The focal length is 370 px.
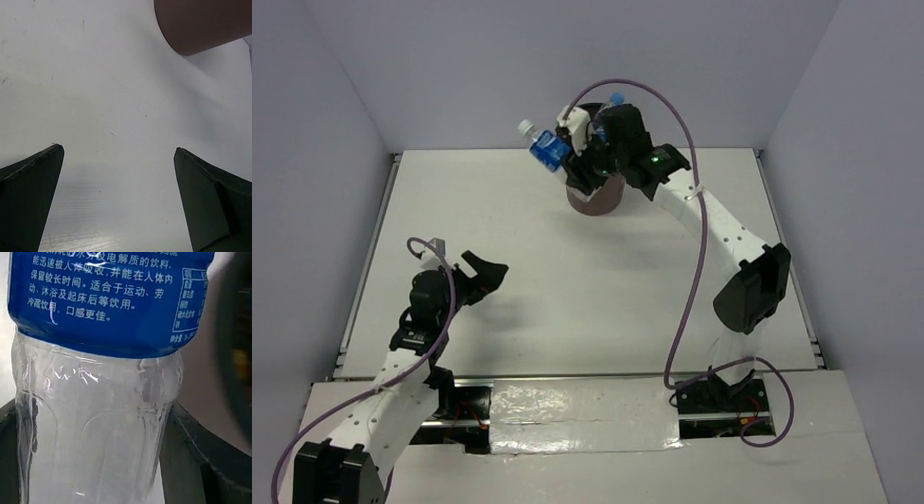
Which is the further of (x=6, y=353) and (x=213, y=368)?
(x=6, y=353)

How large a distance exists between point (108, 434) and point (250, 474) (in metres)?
0.058

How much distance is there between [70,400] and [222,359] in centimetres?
11.2

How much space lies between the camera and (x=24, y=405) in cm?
13.0

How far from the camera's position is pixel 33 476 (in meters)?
0.130

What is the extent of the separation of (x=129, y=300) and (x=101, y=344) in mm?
14

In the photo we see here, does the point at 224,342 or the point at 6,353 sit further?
the point at 6,353

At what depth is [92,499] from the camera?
0.437 feet

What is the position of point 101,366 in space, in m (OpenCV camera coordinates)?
(-0.008, -0.003, 0.114)

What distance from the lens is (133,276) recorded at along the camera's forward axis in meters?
0.091

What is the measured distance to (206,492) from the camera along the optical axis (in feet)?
0.251

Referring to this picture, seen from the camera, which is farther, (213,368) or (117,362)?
(213,368)

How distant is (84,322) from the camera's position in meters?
0.096

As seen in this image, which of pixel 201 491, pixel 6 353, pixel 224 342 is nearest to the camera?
pixel 201 491

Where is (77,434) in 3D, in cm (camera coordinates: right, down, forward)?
(-1.6, 1.9, 12.4)

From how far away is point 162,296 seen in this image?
9.4 cm

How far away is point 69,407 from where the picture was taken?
12.1 centimetres

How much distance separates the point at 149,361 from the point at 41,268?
41 millimetres

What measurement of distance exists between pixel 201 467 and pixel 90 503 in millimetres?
65

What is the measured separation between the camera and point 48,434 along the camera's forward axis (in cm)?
12.5

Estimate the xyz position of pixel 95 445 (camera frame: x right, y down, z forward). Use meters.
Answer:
(-0.010, 0.022, 0.125)

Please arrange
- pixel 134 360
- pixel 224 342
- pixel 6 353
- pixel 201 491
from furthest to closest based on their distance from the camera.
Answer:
pixel 6 353 → pixel 224 342 → pixel 134 360 → pixel 201 491
